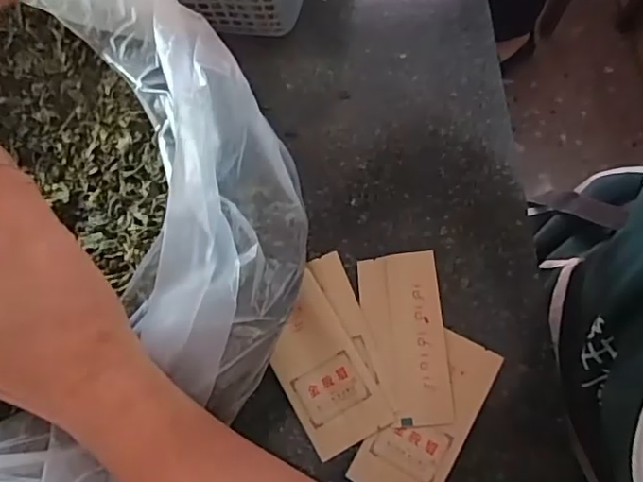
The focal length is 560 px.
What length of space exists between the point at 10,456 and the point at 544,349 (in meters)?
0.304

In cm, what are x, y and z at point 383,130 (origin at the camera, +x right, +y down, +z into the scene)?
(4.9, -8.6, 43.3)

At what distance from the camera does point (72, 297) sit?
21.7 cm

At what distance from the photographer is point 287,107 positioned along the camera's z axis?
0.449 meters

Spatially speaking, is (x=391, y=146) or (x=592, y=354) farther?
(x=391, y=146)

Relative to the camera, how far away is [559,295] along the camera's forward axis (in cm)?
40.2

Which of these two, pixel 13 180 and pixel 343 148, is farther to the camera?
pixel 343 148

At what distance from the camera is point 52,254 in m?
0.216

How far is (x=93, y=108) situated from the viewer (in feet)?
1.105

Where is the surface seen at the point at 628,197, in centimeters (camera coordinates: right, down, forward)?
(25.1, -3.5, 44.8)

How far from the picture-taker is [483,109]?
439 mm

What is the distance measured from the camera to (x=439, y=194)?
41.1 cm

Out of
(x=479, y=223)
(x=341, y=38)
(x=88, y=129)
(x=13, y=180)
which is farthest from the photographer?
(x=341, y=38)

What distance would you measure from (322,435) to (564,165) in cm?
112.6

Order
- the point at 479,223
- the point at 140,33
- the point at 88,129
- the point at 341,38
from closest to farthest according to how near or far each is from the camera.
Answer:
the point at 140,33, the point at 88,129, the point at 479,223, the point at 341,38

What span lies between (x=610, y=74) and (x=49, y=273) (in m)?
1.503

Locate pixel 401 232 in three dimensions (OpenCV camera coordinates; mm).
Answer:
(58, -6, 399)

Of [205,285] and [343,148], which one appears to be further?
[343,148]

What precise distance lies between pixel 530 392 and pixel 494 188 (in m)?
0.149

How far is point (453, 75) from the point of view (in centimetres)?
45.7

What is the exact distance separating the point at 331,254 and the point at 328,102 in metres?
0.144

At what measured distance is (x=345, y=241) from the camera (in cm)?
39.9

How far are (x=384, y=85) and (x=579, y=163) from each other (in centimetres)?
98.6
